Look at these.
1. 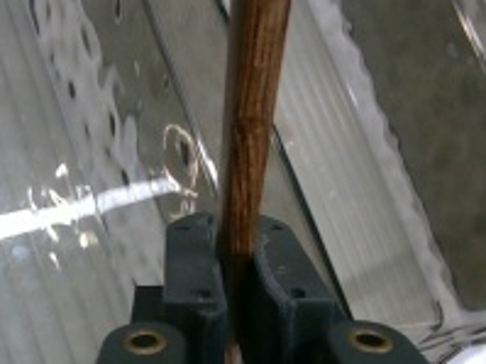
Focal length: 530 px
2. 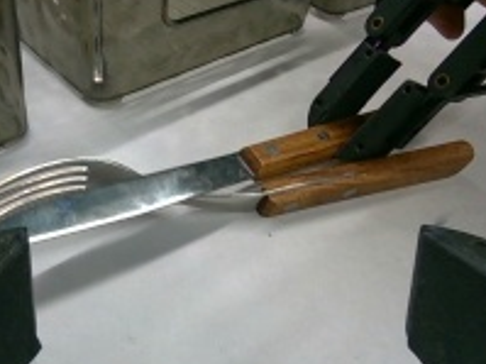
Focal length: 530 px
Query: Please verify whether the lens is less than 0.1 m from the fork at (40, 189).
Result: no
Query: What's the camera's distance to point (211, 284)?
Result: 0.178 m
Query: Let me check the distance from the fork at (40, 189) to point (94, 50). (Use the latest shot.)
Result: 0.069 m
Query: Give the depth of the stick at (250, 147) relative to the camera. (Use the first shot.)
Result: 0.078 m
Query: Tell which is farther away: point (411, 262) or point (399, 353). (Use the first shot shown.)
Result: point (411, 262)
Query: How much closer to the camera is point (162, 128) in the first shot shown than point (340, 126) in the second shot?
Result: 0.069 m
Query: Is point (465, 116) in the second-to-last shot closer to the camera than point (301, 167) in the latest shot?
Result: no
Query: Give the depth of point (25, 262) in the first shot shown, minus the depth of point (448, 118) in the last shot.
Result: -0.104 m
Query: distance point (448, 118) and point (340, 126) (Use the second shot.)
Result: 0.082 m
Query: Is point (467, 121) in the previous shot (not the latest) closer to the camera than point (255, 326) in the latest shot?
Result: no
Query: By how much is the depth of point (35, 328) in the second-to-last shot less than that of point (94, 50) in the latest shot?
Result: 0.044 m
